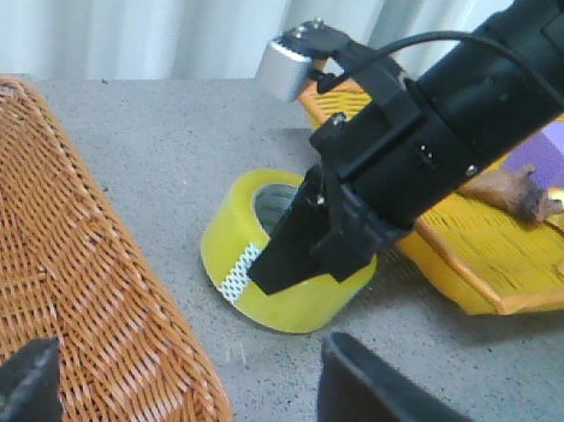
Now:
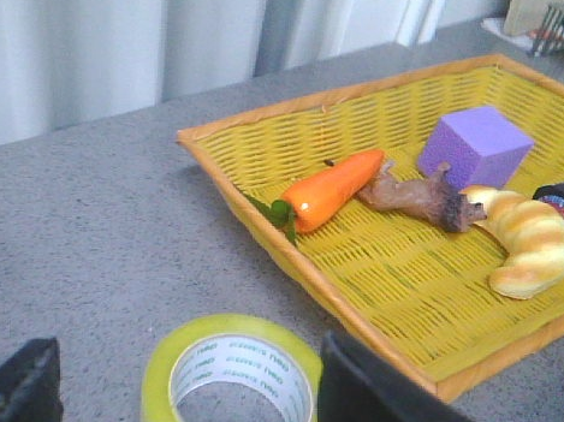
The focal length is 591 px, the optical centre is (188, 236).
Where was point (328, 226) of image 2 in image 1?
hidden
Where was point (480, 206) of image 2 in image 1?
[559, 202]
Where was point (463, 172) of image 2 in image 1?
[547, 174]
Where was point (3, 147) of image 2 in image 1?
[130, 81]
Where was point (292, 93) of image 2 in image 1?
hidden
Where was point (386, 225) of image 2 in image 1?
[465, 205]
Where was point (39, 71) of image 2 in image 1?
[175, 23]
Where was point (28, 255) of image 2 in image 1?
[144, 159]
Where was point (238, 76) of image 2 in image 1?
hidden
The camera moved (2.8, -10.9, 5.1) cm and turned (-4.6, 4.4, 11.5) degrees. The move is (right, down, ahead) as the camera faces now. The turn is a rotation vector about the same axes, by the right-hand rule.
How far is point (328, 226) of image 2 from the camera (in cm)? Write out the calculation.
Match in image 1: hidden, so can't triangulate
Estimated depth ~ 50.1 cm
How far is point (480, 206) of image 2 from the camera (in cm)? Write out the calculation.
Match in image 1: (559, 202)
Lens distortion: small
With the camera's turn undone = (559, 202) rotated by (4.6, -4.4, -11.5) degrees = (485, 90)
Disparity in y = 90 - 206 = -116 px
Pixels from centre = 90 - 236 = -146 px
Depth = (focal length * move down - pixels from centre * move ahead) / disparity = (591 * (-10.9) - (-146) * 5.1) / (-116) = (-6441.9 - (-744.6)) / (-116) = -5697.3 / (-116) = 49.1 cm
